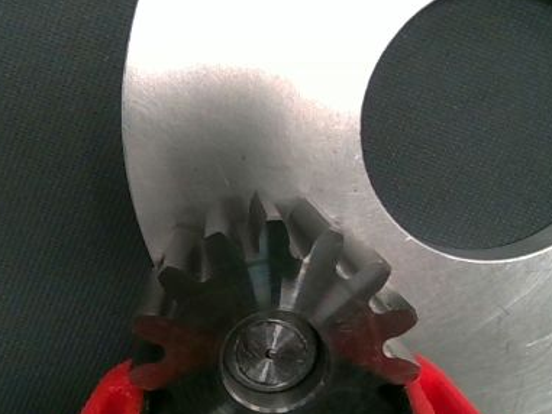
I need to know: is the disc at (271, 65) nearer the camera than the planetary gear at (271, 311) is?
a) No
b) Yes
a
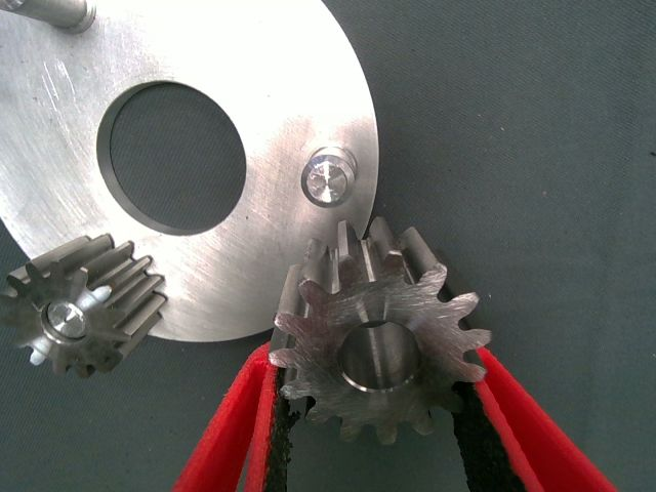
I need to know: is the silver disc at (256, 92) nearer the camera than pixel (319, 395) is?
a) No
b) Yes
a
